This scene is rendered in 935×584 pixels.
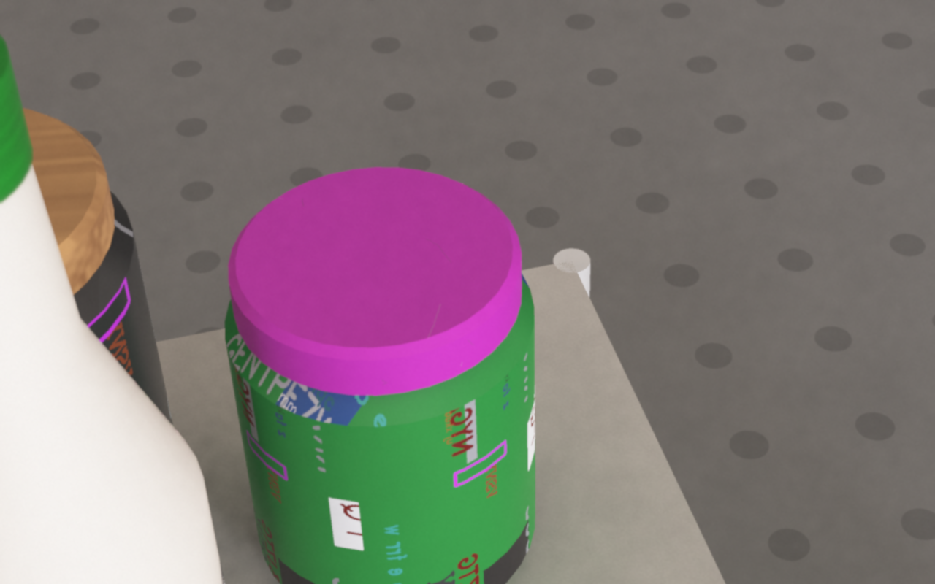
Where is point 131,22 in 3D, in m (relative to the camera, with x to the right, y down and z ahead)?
(-0.209, -0.167, 1.072)

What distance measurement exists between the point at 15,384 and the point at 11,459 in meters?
0.013

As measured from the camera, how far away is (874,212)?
35.93 inches

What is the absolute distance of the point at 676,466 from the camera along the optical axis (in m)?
0.783

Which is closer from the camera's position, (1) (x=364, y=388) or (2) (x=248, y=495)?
(1) (x=364, y=388)

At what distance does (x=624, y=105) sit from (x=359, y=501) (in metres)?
0.613

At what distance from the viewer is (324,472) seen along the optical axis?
0.406 m

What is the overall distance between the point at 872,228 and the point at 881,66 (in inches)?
5.90

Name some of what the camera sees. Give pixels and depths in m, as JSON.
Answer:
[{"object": "jar", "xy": [385, 381], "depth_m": 0.388}]

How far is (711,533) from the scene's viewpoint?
753 mm

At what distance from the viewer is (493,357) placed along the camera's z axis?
403 millimetres

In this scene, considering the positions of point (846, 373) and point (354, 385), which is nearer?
point (354, 385)

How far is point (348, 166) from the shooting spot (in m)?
0.956

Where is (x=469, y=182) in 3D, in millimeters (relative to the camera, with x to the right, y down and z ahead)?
(1, -60, 942)

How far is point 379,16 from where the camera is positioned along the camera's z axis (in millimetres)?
1068

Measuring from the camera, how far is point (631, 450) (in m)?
0.494

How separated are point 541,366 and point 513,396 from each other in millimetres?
110

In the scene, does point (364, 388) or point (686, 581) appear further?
point (686, 581)
